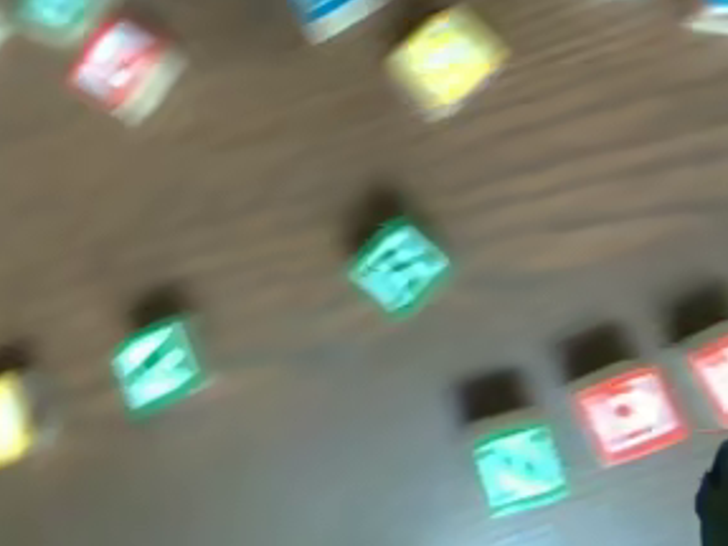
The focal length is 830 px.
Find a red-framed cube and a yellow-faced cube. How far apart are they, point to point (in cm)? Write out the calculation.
Red-framed cube: at (627, 410), depth ≈ 30.8 cm
Yellow-faced cube: at (447, 57), depth ≈ 33.1 cm
Gap in the image plane ≈ 15.0 cm
Depth gap = 33.1 - 30.8 = 2.3 cm
Distance = √(gap in the image plane² + depth gap²) = √(15.0² + 2.3²) = 15.2 cm
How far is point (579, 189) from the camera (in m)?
0.348
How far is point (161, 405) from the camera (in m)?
0.330
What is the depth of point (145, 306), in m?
0.366
